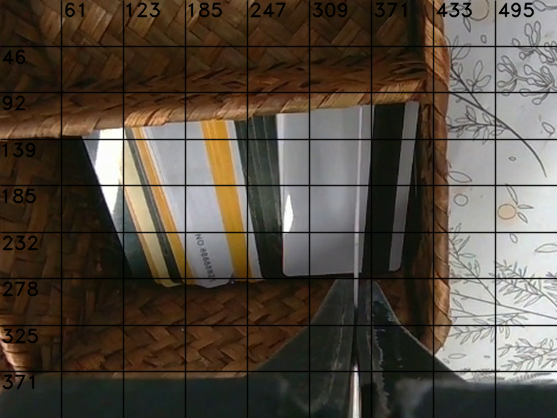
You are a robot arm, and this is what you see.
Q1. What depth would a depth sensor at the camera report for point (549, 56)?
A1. Around 19.3 cm.

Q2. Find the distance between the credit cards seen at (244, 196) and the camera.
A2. Around 21.9 cm.

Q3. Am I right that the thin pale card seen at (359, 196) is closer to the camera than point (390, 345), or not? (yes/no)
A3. No.

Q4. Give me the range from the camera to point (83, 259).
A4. Around 23.1 cm.

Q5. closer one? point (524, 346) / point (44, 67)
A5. Point (44, 67).

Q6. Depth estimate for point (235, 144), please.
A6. Around 20.9 cm.

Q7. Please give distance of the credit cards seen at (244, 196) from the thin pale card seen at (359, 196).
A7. Around 4.8 cm.

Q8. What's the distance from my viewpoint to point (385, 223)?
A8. Around 21.6 cm.

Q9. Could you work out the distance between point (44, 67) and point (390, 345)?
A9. Around 18.5 cm.

